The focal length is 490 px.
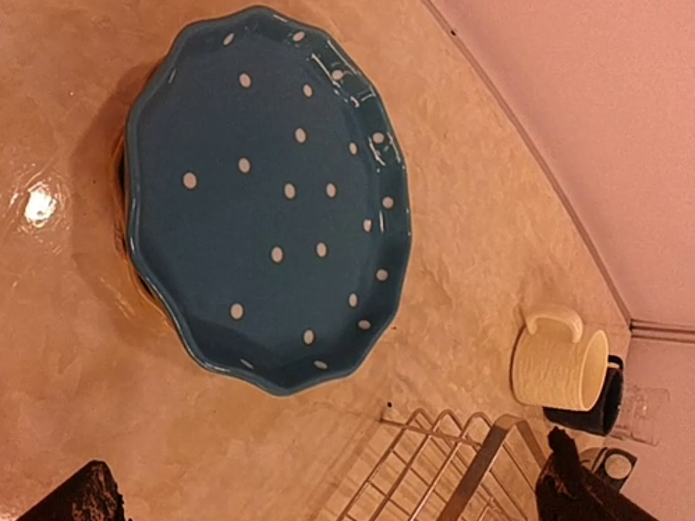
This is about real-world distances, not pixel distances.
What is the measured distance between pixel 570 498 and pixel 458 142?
39.0cm

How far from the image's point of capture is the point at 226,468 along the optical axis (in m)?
0.287

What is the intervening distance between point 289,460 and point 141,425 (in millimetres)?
113

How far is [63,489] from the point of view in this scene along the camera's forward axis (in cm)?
7.6

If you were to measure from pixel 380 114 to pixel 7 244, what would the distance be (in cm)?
22.8

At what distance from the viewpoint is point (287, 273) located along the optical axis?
0.250 m

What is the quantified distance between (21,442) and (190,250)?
0.460 feet

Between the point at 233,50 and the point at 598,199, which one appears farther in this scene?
the point at 598,199

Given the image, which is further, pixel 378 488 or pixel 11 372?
pixel 378 488

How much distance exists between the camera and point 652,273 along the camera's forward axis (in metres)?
0.732

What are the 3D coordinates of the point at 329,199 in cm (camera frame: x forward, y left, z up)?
(27.8, 1.0, 3.4)

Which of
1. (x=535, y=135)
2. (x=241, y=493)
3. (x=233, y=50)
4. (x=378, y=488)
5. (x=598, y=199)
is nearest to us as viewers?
(x=233, y=50)

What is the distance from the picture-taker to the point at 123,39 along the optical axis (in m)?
0.231

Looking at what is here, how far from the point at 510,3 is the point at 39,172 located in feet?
1.344

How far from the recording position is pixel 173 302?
0.181 meters

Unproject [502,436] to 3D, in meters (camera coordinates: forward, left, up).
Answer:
(0.292, -0.100, -0.113)

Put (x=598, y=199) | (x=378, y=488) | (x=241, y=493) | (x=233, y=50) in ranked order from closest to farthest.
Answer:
(x=233, y=50), (x=241, y=493), (x=378, y=488), (x=598, y=199)

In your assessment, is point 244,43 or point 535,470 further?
point 535,470

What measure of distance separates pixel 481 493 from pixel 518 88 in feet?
1.485

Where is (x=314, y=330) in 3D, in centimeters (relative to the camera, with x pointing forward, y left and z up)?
(26.2, 1.8, -3.8)

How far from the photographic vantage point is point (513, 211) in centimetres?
50.9

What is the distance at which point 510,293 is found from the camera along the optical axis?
20.03 inches

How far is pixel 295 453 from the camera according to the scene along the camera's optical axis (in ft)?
1.062
